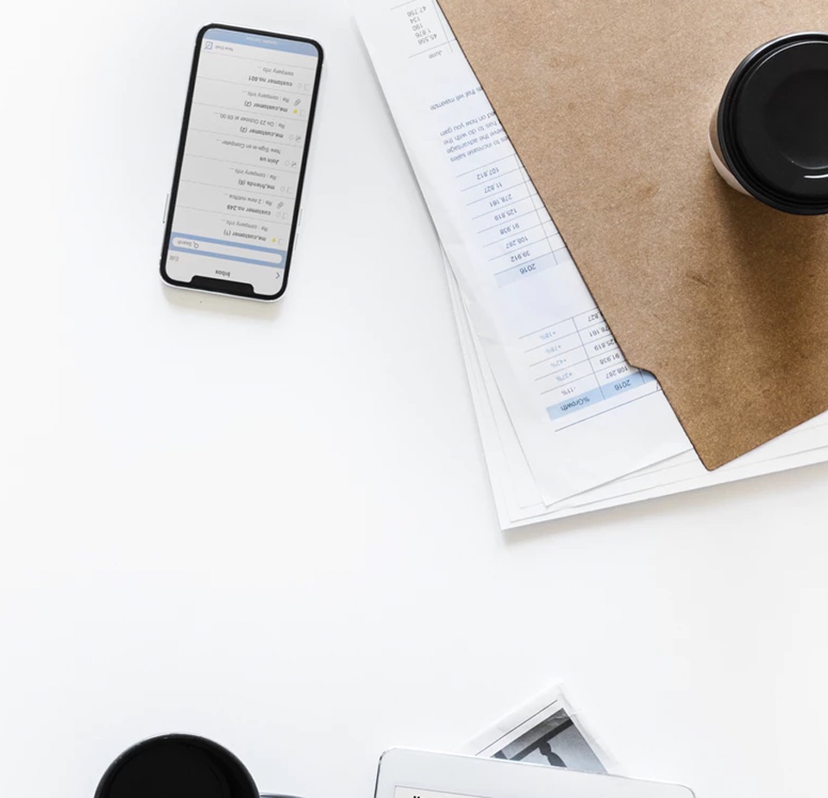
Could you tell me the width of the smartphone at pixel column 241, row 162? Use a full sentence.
To grasp the smartphone at pixel column 241, row 162, the gripper must open about 6.7 centimeters.
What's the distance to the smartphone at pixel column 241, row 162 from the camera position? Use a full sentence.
The distance between the lens and the smartphone at pixel column 241, row 162 is 70.7 centimeters.
